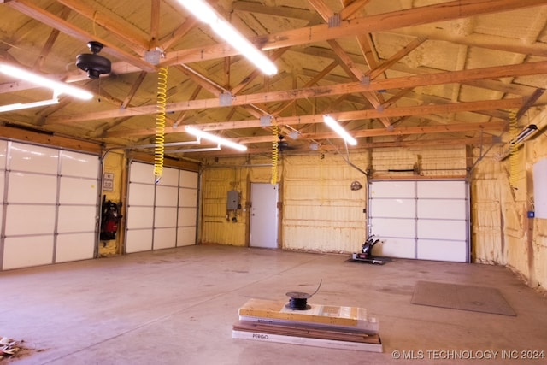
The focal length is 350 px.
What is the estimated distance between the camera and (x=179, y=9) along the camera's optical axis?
21.1ft

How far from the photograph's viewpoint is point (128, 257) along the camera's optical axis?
33.7 ft

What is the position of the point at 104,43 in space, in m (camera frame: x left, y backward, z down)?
(2.03, -4.21, -1.68)

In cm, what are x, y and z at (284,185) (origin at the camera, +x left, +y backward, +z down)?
(-40, -1318, 13)

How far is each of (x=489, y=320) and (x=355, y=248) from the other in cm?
708

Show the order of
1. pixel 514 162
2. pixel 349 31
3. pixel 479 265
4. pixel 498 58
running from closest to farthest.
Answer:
1. pixel 349 31
2. pixel 498 58
3. pixel 514 162
4. pixel 479 265

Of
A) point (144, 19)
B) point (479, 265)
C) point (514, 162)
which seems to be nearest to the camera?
point (144, 19)

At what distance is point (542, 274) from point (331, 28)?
6.21 metres

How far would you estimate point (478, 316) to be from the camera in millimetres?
5031

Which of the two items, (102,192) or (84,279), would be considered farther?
(102,192)

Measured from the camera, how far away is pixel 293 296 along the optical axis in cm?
424

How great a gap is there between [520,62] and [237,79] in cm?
645

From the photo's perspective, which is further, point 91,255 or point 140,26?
point 91,255

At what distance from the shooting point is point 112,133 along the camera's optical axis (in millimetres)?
9898

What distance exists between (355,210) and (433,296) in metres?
5.96

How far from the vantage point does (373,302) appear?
5.73 metres

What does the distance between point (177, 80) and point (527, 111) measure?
25.3 feet

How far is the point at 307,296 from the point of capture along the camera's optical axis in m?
4.27

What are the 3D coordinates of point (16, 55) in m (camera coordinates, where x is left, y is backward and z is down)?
(4.70, -6.40, -2.32)

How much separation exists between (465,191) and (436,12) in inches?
338

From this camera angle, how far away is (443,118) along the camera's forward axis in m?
9.49

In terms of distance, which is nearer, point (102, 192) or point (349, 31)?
point (349, 31)

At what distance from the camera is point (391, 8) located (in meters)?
4.75
